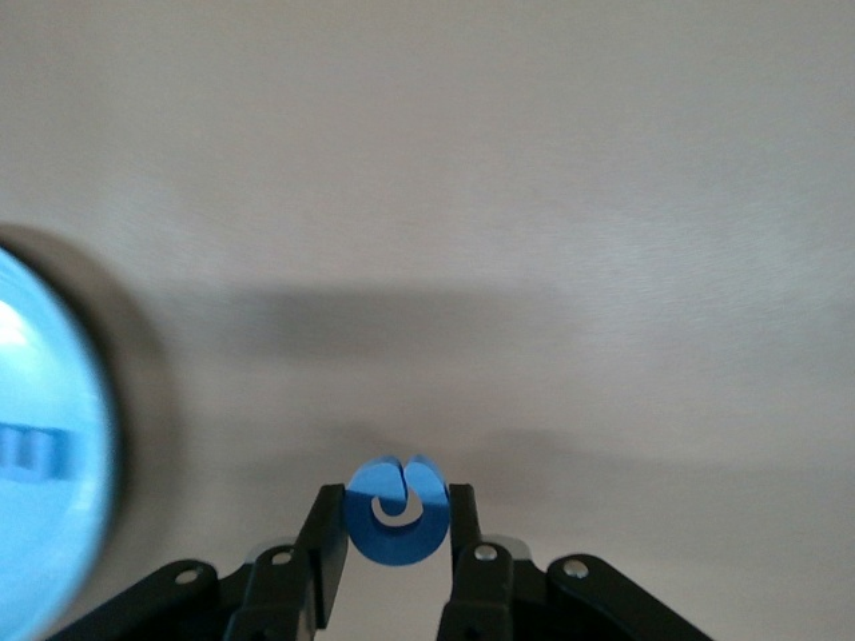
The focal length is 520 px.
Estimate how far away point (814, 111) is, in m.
0.188
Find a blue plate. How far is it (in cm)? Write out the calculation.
Pixel: (58, 417)
Endpoints: (58, 298), (58, 616)
Size in pixels = 616 - 298 = 318 px
Physical size ≈ 14.2 cm
Distance from the camera = focal length · physical size / size in pixels = 520 · 14.2 / 318 = 23.2 cm
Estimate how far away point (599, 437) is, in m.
0.202
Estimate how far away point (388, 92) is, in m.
0.205
